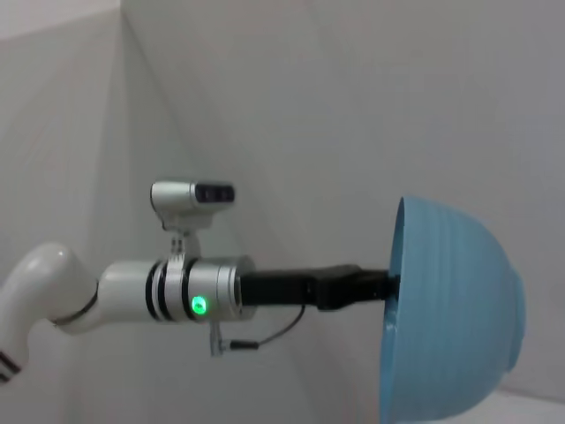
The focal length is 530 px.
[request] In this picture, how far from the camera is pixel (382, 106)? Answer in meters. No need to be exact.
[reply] 0.69 meters.
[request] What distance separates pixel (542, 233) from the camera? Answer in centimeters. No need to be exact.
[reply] 62 centimeters.
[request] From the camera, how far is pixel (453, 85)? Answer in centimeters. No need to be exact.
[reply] 62 centimeters.
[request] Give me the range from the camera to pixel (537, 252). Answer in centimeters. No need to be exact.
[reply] 63 centimeters.
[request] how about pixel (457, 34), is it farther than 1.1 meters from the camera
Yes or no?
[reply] No.
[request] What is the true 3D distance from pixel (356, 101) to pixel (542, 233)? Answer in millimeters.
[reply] 282 millimeters.
